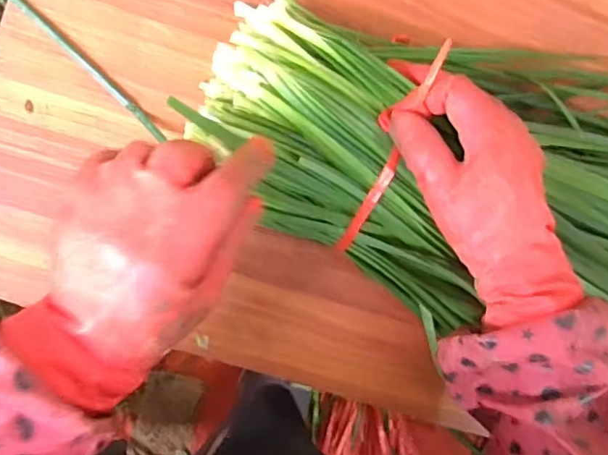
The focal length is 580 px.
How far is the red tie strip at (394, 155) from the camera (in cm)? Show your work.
Edge pixels: (445, 41), (347, 253)
Actual span ≈ 14.2 cm
Span in pixels = √((445 − 347)² + (253 − 41)²) = 234 px
Distance = focal length × actual span / span in pixels = 580 × 14.2 / 234 = 35.2 cm
